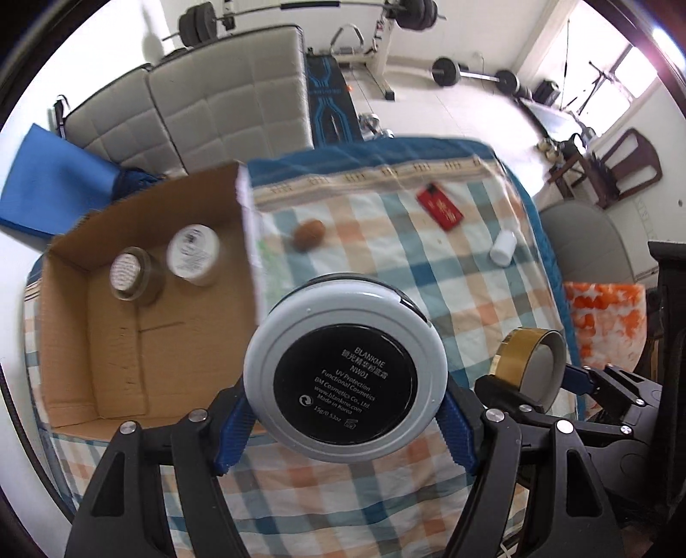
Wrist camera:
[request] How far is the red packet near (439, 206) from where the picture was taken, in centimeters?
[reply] Roughly 34.0 cm
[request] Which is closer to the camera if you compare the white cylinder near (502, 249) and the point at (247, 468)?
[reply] The point at (247, 468)
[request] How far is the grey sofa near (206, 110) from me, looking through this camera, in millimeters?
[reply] Roughly 484 mm
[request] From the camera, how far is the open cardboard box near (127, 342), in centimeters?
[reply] Roughly 26.6 cm
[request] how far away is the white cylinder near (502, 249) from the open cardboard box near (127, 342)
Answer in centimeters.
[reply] Roughly 53.4 cm
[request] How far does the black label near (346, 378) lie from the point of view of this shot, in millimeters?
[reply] Roughly 83 mm
